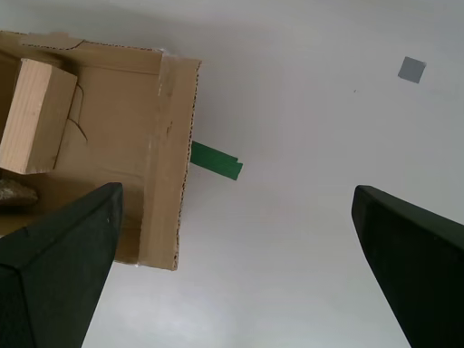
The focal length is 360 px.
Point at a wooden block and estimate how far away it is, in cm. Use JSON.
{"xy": [43, 91], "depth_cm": 38.0}
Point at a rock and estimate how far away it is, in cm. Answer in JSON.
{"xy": [5, 192], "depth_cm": 39.6}
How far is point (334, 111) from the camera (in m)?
0.412
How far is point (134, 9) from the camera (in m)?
0.449
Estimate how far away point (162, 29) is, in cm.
44.2
